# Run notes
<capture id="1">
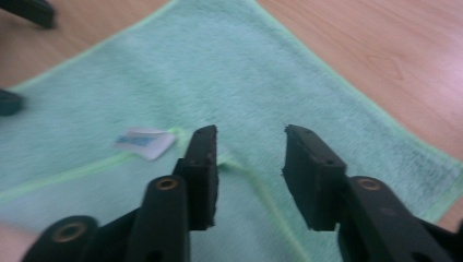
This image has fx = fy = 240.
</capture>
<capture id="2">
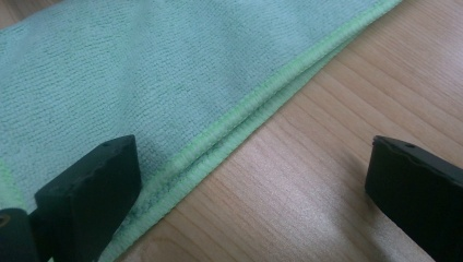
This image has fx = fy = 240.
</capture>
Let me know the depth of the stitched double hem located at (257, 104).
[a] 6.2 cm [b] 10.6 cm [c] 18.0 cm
[b] 10.6 cm
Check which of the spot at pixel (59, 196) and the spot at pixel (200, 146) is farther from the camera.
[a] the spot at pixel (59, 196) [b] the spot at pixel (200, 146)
[b] the spot at pixel (200, 146)
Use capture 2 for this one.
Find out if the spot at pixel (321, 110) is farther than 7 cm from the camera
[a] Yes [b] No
[a] Yes
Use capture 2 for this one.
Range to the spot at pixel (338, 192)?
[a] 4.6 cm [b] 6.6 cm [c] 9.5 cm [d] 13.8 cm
[c] 9.5 cm
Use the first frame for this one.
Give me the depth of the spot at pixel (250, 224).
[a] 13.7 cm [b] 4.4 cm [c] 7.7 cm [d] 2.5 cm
[a] 13.7 cm
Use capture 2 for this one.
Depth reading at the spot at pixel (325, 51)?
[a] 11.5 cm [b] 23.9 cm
[a] 11.5 cm
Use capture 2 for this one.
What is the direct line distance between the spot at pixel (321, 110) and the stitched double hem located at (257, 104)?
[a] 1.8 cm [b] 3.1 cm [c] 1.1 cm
[b] 3.1 cm
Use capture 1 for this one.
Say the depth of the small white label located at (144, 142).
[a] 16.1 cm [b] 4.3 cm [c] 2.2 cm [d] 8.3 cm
[a] 16.1 cm
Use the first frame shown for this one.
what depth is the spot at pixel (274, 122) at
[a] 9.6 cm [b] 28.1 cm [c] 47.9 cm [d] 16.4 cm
[d] 16.4 cm
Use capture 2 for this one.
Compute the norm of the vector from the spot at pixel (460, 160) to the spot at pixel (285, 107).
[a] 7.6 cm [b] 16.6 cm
[a] 7.6 cm
